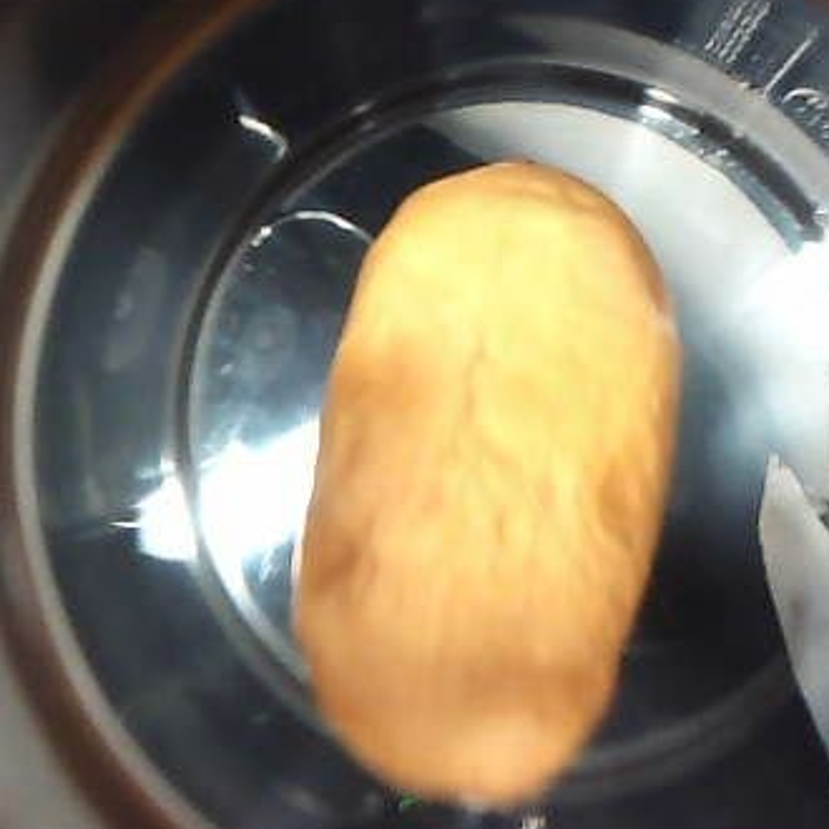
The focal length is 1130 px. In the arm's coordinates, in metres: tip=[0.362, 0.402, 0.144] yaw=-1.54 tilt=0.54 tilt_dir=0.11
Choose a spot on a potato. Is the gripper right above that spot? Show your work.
Potato: at (493, 481)
Going straight down, the gripper lands at: (385, 516)
Offset right in the picture ≈ 0.015 m
Offset up in the picture ≈ 0.005 m
Picture right, in the arm's axes = (cos(yaw), sin(yaw)) = (cos(-1.54), sin(-1.54)) = (0.031, -1.000)
Picture up, in the arm's axes = (-sin(yaw), cos(yaw)) = (1.000, 0.031)
Move = offset right × picture right + offset up × picture up = 0.015 × (0.031, -1.000) + 0.005 × (1.000, 0.031) = (0.005, -0.015) m
Goal = tip + move = (0.362, 0.402) + (0.005, -0.015) = (0.367, 0.387) m
Distance to move = √(0.005² + (-0.015)²) = 0.016 m
Lined up (within 0.02 m)? 0.016 < 0.02, so yes
